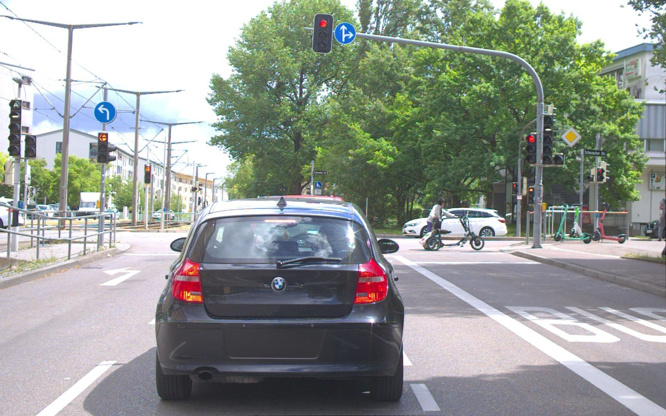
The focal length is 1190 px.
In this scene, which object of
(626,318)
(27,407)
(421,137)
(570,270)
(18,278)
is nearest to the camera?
(27,407)

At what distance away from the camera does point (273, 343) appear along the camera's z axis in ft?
25.0

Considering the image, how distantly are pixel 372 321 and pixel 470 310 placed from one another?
7.94 metres

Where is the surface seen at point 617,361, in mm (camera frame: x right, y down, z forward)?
(2592, 1418, 10730)

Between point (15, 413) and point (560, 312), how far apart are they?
9096 millimetres

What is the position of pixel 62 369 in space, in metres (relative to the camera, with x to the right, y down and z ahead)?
(-2.22, 1.36, 9.82)

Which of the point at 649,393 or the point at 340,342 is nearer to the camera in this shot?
the point at 340,342

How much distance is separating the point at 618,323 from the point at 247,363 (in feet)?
24.7

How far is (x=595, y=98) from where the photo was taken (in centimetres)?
6078

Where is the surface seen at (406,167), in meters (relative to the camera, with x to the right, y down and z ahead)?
(4.42, -2.11, 69.08)

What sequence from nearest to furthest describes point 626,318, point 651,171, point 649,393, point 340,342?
point 340,342 < point 649,393 < point 626,318 < point 651,171

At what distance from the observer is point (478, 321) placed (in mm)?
13934

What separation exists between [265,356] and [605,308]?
9.26 meters

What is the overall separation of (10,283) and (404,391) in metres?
10.7

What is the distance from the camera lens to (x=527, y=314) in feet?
49.2

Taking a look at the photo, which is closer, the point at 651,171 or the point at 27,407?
the point at 27,407

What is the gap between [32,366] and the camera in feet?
32.8

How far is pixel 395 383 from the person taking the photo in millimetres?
8092

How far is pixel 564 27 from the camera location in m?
62.7

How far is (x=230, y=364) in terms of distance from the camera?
7607mm

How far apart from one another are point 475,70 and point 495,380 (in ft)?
186

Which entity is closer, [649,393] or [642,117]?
[649,393]

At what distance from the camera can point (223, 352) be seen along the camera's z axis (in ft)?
25.3
